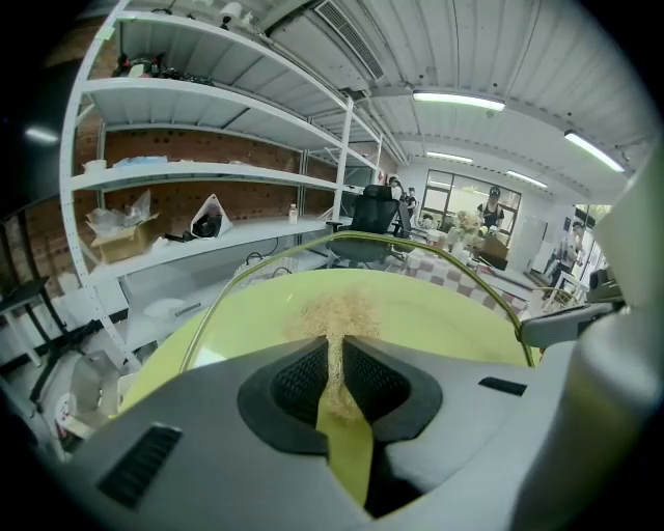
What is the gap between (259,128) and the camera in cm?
100.2

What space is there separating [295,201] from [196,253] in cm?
152.0

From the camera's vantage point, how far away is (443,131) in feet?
8.466

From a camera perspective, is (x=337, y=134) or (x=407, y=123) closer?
(x=337, y=134)

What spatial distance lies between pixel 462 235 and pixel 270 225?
1.395 m

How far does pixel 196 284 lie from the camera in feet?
3.312

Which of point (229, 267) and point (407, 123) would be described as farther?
point (407, 123)

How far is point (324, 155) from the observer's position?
1915mm

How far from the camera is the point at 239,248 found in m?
1.485

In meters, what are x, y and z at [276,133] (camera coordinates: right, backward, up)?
(-0.512, -1.141, 1.144)

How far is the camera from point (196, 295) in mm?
889

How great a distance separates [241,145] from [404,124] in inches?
148.39

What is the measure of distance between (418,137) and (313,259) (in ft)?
14.040

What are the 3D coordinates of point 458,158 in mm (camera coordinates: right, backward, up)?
(3285, -3026, 2677)

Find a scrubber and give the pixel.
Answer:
(337,311)

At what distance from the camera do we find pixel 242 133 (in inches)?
42.28

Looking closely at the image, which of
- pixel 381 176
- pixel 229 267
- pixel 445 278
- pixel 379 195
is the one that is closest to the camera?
pixel 445 278

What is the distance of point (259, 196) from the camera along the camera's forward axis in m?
1.559
